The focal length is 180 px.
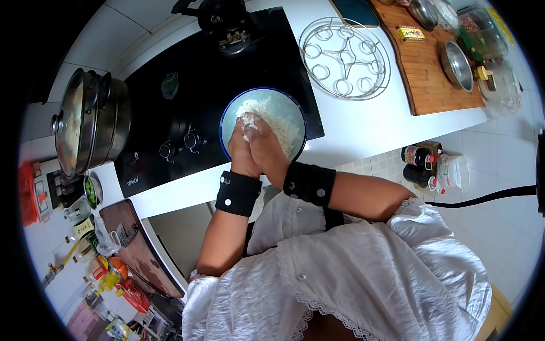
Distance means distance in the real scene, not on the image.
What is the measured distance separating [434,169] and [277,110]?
1390 mm

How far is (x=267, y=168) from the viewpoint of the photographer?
244 millimetres

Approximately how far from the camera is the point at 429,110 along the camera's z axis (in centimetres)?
39.1

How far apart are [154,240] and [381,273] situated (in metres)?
0.746

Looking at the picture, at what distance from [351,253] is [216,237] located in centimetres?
19.5

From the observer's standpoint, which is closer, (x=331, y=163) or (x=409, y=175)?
(x=331, y=163)

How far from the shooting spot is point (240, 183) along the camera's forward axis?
0.257m

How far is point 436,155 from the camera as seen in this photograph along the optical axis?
0.968 metres

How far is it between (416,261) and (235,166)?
27.0 cm

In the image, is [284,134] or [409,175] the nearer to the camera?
[284,134]

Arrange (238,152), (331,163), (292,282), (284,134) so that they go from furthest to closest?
(331,163) > (284,134) > (238,152) > (292,282)

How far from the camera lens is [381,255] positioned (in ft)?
0.484

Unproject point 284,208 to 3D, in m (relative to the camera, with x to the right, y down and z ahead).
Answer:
(-0.001, 0.061, 0.302)

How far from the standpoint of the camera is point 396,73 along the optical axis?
0.399 meters

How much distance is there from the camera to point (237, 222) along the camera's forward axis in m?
0.252

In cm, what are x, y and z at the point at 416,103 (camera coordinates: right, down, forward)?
(39.9, -21.2, 38.6)

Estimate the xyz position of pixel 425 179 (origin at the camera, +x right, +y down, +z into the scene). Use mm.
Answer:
(1065, 41, 1014)

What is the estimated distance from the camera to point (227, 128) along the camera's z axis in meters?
0.356

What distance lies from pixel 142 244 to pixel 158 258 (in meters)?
0.087

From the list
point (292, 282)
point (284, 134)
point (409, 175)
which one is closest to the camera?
point (292, 282)

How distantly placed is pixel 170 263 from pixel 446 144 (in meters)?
1.965

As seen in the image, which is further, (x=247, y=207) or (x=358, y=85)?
(x=358, y=85)

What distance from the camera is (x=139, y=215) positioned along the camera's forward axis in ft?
1.553
